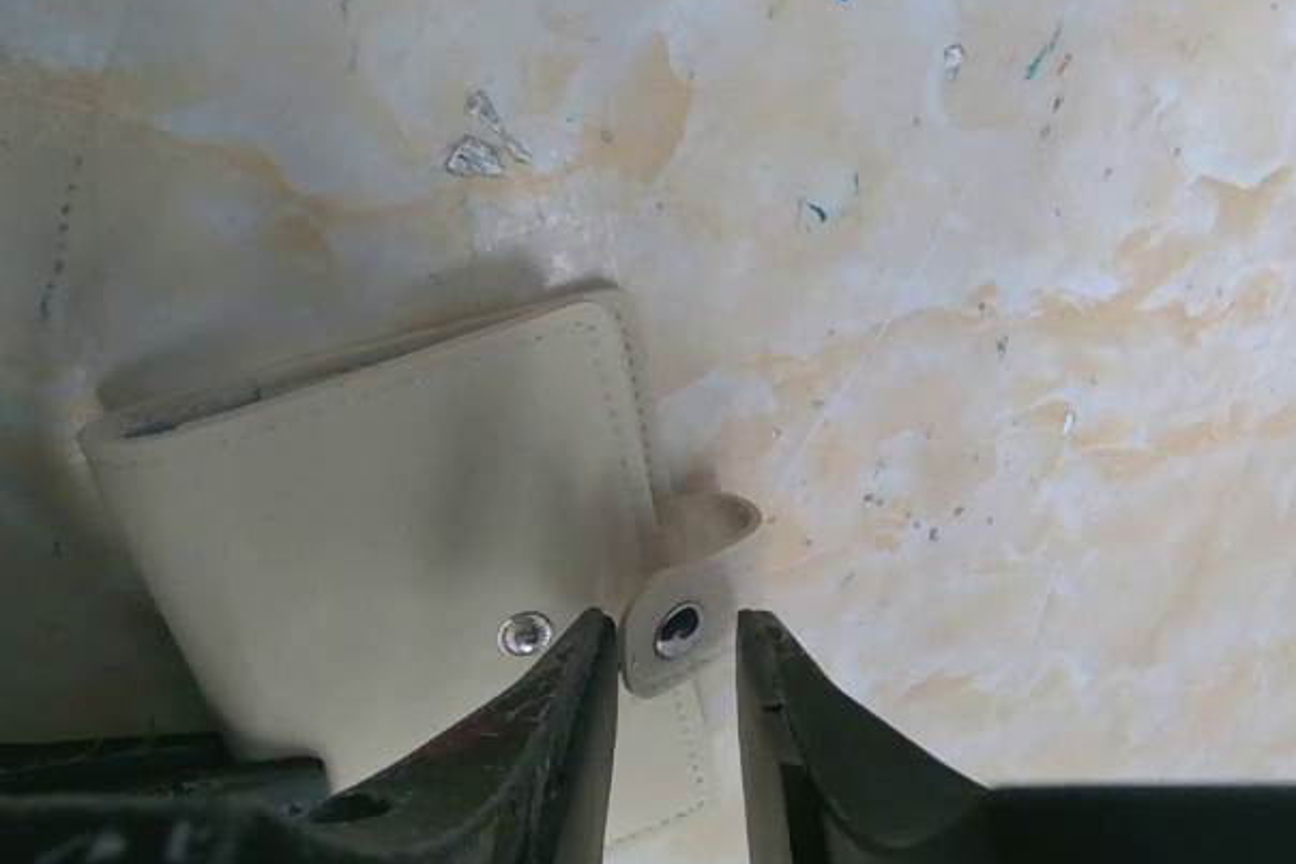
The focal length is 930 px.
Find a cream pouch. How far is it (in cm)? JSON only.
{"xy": [385, 502], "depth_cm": 13.1}
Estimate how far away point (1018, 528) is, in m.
0.214
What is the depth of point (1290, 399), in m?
0.237
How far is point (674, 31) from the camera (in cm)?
13.9
